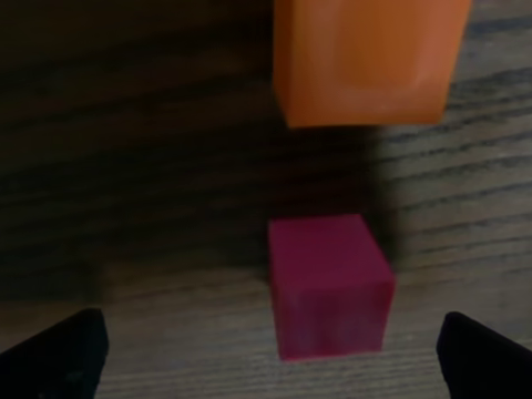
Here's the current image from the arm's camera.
Looking at the gripper, is the pink cube at (330, 284) off to its left or its right? Answer in JSON.
Answer: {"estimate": "right"}
Robot, how far are your fingertips from the orange cube at (370, 60) in m? No need to be exact. Answer in JSON.
Answer: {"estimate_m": 0.07}
please estimate depth for the pink cube at (330, 284)
In m, please. No need to be exact. Answer in JSON.
Answer: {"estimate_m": 0.08}
